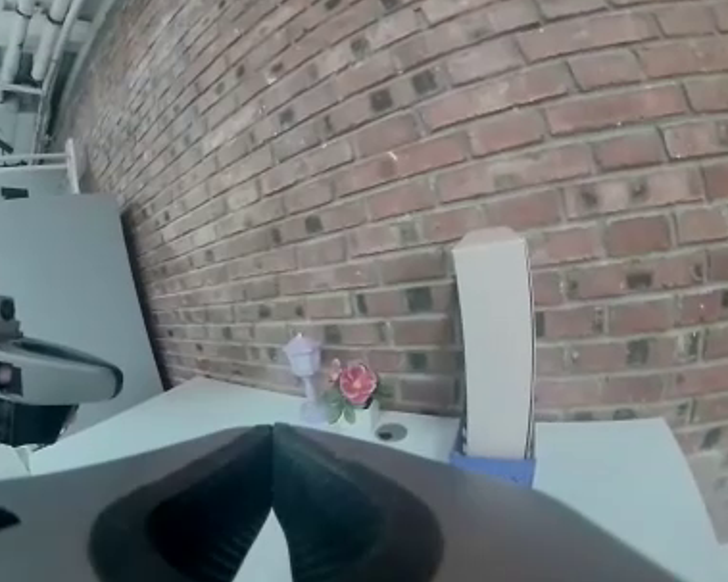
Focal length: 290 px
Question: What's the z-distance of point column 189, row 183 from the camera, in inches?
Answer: 27.4

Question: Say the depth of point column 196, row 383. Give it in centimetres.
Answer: 81.5

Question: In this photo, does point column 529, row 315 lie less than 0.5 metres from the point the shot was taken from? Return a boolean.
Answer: True

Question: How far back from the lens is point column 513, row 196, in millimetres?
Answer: 431

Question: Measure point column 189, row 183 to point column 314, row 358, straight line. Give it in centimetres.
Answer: 61.2

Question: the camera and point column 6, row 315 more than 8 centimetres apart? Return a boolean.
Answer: True

